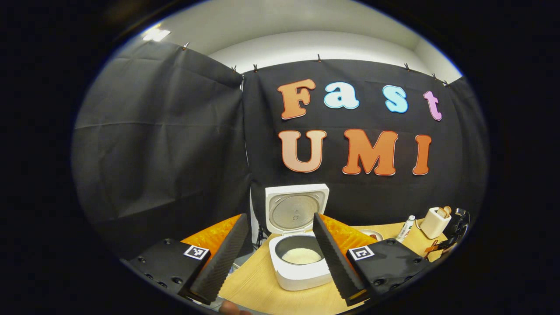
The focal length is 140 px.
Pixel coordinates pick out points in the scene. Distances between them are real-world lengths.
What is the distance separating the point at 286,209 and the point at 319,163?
491mm

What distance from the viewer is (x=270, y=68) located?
918 mm

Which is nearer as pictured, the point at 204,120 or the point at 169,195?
the point at 169,195

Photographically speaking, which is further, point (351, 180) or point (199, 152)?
point (351, 180)

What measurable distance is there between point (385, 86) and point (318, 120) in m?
0.589

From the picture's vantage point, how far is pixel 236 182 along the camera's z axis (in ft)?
3.117

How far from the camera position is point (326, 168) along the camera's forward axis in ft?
2.828

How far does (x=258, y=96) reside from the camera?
98.3 cm

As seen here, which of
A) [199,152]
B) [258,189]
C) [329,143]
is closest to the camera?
[199,152]

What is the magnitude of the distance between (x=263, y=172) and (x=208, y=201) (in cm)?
47.6

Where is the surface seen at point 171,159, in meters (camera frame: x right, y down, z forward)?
(-0.518, -0.004, 0.518)

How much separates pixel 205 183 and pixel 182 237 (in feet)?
1.287

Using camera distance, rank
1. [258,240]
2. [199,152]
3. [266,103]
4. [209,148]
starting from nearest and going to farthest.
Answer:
[199,152] → [209,148] → [266,103] → [258,240]

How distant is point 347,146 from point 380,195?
445 mm

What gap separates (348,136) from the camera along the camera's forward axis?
0.775m

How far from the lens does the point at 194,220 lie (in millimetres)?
598

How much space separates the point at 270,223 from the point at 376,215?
77.4 centimetres

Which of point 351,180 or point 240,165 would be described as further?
point 240,165

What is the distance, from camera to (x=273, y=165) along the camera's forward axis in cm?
102.3

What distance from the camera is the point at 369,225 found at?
2.261 feet

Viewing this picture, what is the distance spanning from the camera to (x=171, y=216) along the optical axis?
1.552 feet

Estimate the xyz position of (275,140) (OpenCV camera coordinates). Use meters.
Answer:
(-0.036, -0.159, 0.990)

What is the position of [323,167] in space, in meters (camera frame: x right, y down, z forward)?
(0.278, 0.059, 0.869)
